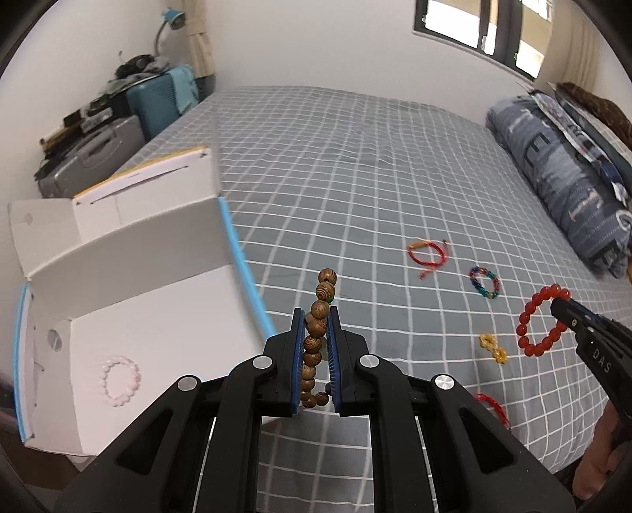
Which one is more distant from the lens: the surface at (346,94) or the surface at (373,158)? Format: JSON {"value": "surface at (346,94)"}
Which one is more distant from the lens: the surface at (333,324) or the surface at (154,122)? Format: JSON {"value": "surface at (154,122)"}
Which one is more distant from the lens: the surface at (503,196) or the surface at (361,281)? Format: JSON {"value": "surface at (503,196)"}
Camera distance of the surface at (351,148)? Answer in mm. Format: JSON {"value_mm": 639}
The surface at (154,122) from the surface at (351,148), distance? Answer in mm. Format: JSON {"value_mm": 790}
